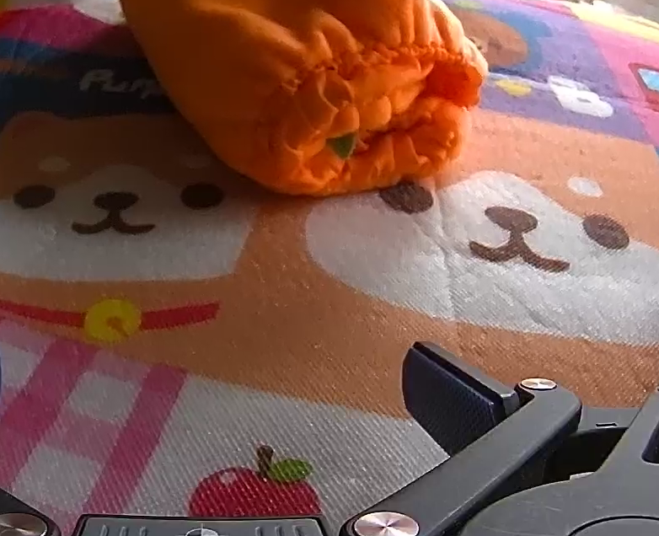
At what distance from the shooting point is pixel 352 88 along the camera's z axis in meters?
0.202

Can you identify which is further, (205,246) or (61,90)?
(61,90)

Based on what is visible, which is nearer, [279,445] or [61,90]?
[279,445]

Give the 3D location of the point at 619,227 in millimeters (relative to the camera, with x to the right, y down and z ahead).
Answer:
(125, -13, 249)

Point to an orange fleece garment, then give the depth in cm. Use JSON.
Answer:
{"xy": [290, 32], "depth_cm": 20.2}

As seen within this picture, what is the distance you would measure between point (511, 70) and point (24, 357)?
1.028 ft

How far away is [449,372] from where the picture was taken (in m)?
0.118

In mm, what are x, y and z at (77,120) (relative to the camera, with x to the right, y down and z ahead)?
(-115, -68, 268)

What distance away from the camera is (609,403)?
178 millimetres

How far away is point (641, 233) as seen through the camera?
24.9cm

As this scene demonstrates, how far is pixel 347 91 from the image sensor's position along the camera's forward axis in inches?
7.87

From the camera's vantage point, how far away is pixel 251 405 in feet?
0.542

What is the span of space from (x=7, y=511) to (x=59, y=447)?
0.089 m

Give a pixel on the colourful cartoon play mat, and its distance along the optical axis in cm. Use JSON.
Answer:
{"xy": [112, 295], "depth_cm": 18.8}

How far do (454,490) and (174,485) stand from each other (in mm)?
89

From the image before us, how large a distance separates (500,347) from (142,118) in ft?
0.614

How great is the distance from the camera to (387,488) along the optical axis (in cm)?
15.2

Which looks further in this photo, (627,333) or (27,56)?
(27,56)

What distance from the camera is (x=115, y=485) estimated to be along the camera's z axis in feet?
0.458
